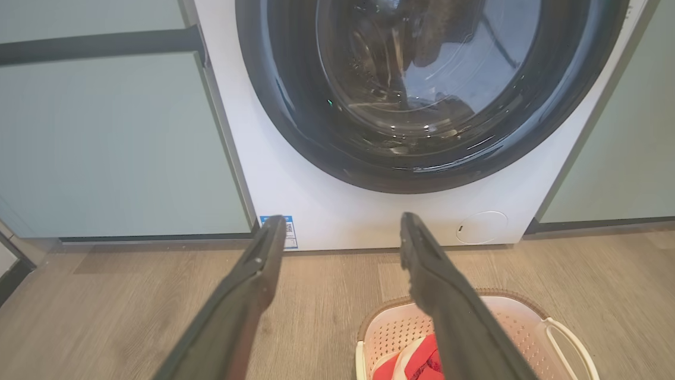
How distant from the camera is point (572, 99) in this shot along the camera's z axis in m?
0.40

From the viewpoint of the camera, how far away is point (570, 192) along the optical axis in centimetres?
59.3

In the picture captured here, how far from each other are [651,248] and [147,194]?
3.948 feet

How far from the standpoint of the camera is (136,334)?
0.60 metres

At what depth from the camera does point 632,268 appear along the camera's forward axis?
64.5cm

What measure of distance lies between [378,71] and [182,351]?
44.5 centimetres

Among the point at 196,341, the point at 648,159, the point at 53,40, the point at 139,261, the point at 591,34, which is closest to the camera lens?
the point at 196,341

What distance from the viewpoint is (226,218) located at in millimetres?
638

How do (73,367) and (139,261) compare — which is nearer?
(73,367)

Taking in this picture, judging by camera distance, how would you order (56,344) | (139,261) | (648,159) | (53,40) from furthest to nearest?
(139,261) > (56,344) > (648,159) > (53,40)

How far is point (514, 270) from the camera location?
658 mm

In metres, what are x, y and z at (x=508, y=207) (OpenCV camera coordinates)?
(0.362, 0.038, 0.599)

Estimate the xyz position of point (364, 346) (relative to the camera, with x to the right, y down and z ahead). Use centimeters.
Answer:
(3.9, 22.3, 41.5)

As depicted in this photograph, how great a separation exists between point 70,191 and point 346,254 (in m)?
0.59

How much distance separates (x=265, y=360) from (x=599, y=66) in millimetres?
706

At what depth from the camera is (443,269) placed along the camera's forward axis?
78 mm

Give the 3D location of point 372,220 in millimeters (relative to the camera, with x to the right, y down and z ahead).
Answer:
(74, 65, 621)

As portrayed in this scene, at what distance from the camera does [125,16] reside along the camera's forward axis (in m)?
0.38

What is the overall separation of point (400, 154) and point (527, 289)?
444 mm

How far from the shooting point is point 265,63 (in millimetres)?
383

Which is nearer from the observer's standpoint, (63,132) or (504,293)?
(504,293)

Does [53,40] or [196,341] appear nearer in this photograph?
[196,341]

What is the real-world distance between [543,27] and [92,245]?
107.6cm
